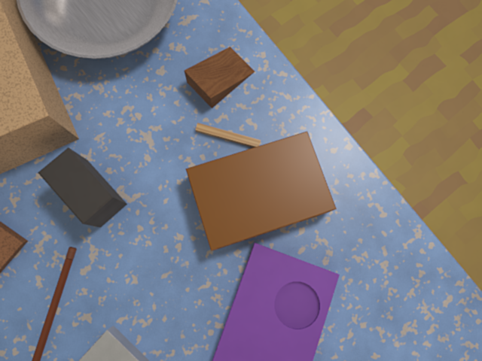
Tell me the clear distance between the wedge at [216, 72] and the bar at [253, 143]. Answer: 0.023 m.
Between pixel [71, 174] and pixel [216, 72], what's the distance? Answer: 0.183 m.
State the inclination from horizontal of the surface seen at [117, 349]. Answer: 0°.
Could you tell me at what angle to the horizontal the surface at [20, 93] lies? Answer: 0°.
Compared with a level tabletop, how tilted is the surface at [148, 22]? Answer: 29°.
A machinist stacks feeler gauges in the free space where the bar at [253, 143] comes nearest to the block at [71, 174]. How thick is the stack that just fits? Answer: 0.106 m.
